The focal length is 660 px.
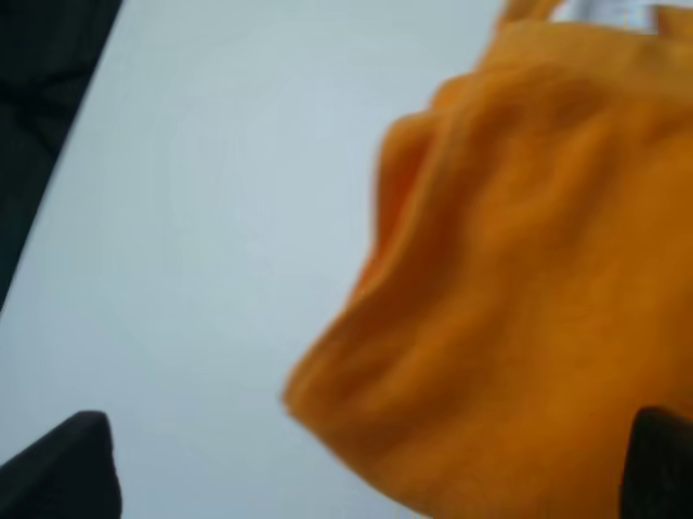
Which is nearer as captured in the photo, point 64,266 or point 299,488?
point 299,488

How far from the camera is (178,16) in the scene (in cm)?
47.1

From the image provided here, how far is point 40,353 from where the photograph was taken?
1.874 ft

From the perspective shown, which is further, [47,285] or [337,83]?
[47,285]

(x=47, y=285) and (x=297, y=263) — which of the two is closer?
(x=297, y=263)

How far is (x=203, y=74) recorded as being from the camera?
0.446 metres

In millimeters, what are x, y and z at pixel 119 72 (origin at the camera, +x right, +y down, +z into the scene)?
(-179, -147, 519)

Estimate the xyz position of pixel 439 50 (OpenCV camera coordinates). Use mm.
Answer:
(43, -101, 318)

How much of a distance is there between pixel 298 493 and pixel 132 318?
7.78 inches

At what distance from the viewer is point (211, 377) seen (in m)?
0.416

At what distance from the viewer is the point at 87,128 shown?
548 millimetres

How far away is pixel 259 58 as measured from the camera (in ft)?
1.342

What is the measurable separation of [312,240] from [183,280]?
0.399ft

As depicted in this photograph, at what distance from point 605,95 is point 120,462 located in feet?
1.333

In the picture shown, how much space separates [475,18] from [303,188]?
0.129 metres

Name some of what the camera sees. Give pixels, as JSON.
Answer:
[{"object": "towel", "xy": [521, 281]}]

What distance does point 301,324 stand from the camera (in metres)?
0.367

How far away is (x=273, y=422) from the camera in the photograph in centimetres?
37.6
